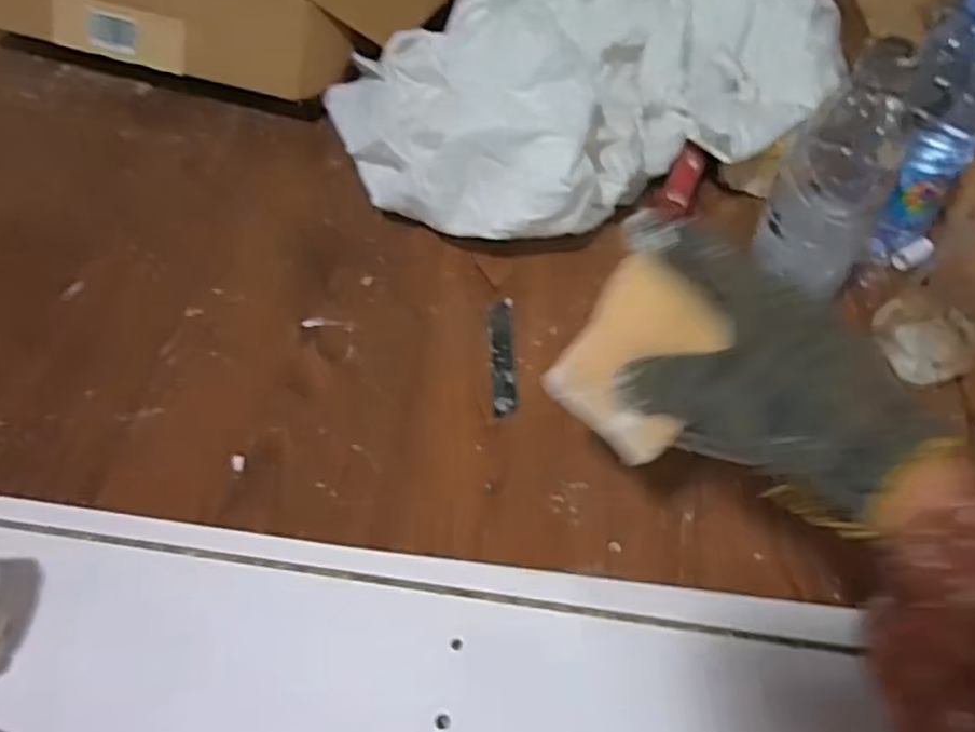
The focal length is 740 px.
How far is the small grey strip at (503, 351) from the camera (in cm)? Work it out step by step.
Edges: (499, 300), (507, 416)
True size ≈ 8.1 cm
Apparent size = sqrt((507 - 499)^2 + (416 - 300)^2) = 116 px
Depth = focal length * true size / apparent size = 740 * 8.1 / 116 = 51.7 cm
